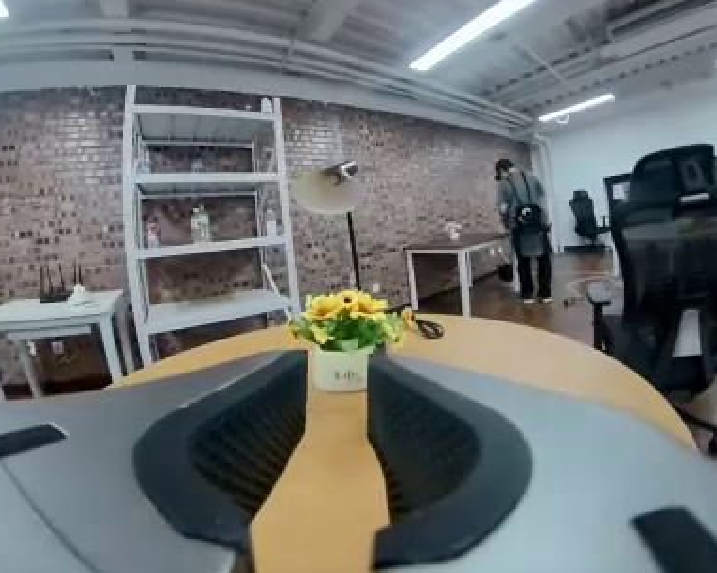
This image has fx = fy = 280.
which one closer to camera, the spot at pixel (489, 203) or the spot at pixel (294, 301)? The spot at pixel (294, 301)
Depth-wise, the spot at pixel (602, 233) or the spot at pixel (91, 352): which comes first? The spot at pixel (91, 352)
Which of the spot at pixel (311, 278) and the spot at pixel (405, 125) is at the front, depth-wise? The spot at pixel (311, 278)
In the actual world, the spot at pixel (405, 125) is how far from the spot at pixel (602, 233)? 13.0 feet
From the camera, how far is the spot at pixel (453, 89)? 9.4 feet
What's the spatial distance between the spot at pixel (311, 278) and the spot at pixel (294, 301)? 2.5 feet
